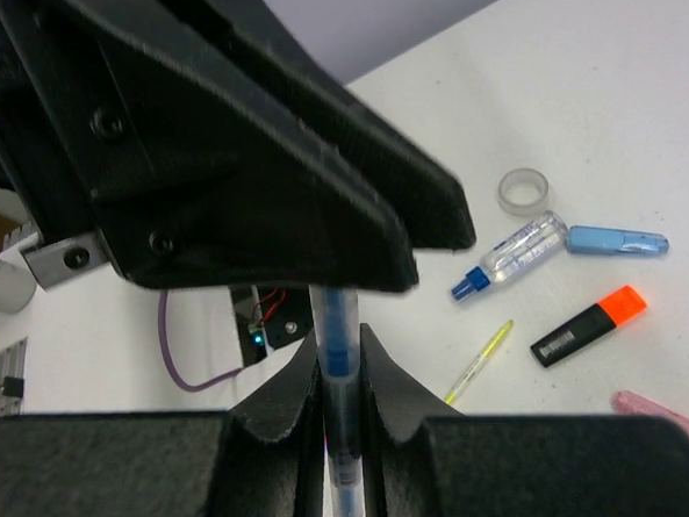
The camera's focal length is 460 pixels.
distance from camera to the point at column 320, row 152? 7.8 centimetres
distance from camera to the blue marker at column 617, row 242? 42.5 centimetres
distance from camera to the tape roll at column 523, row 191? 49.6 centimetres
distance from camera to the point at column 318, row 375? 10.0 centimetres
